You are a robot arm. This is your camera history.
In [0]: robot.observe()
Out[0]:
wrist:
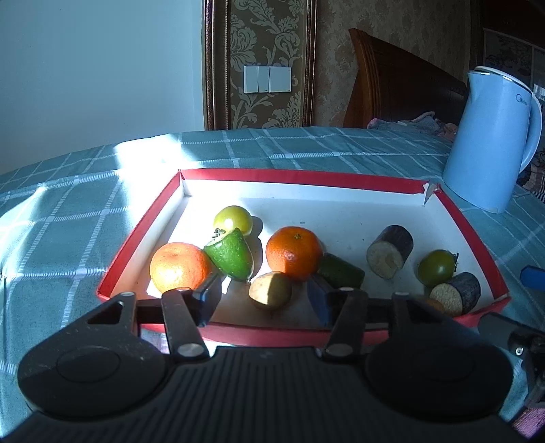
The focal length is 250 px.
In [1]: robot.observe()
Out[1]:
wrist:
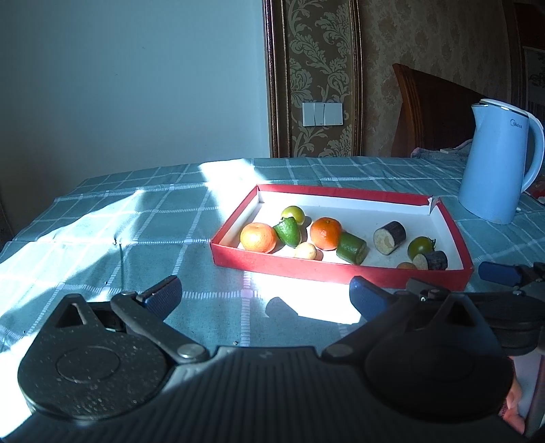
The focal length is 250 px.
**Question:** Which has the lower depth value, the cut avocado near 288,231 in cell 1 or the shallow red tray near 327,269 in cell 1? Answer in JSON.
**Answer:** {"answer": "shallow red tray"}

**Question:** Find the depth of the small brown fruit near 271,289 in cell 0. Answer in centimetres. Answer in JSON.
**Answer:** {"answer_cm": 16.2}

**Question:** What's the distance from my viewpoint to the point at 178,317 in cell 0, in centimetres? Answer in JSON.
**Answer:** {"answer_cm": 7.8}

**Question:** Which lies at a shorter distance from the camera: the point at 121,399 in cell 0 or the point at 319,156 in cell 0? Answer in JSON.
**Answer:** {"answer": "point at 121,399 in cell 0"}

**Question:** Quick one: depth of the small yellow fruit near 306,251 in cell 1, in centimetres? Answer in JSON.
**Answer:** {"answer_cm": 29.3}

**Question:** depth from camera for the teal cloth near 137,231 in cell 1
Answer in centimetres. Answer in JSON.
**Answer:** {"answer_cm": 38.5}

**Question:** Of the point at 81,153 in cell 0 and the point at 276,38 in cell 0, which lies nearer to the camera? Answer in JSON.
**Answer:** {"answer": "point at 81,153 in cell 0"}

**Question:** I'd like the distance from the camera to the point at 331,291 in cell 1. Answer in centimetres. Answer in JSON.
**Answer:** {"answer_cm": 26.2}

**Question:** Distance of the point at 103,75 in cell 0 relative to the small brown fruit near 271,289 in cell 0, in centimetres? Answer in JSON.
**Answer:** {"answer_cm": 74.8}

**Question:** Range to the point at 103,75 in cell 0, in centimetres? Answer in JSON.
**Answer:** {"answer_cm": 53.3}

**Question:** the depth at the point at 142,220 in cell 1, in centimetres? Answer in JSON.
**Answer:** {"answer_cm": 42.0}

